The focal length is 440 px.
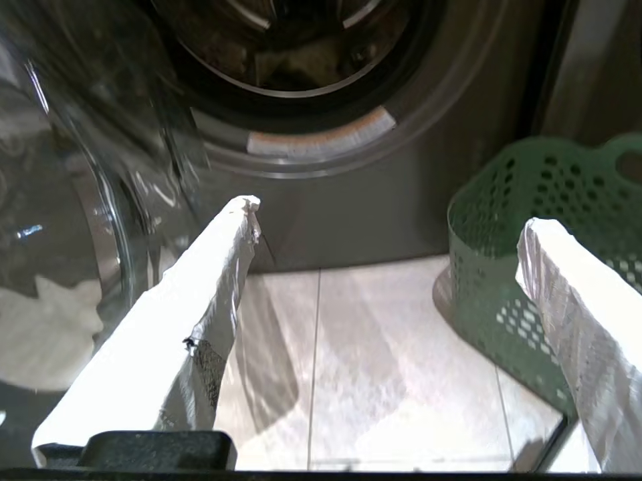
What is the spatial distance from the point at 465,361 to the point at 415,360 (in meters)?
0.089

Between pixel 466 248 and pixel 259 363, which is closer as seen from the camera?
pixel 466 248

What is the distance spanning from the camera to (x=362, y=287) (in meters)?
0.904

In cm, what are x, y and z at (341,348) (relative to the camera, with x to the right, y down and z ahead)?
(4.0, 20.5, 82.9)

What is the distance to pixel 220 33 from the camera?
698 mm

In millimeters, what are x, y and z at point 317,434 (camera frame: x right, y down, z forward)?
(-4, 330, 738)

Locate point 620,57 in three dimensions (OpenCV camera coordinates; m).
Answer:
(0.388, -0.238, 0.538)

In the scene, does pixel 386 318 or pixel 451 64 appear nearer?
pixel 451 64

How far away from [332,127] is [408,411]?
49.3cm

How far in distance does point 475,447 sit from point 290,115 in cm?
61.1

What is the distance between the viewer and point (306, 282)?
3.066ft

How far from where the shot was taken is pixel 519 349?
0.639 m

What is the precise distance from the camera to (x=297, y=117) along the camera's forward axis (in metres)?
0.700

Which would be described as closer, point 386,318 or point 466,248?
point 466,248

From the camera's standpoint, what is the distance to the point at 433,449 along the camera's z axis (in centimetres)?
68.9

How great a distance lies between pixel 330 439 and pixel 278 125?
1.721 feet

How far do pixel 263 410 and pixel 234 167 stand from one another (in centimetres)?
42.7

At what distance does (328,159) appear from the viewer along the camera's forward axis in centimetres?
71.4

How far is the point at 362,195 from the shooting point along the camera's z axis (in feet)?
2.485

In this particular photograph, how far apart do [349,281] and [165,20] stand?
0.565 meters

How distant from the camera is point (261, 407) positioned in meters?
0.783
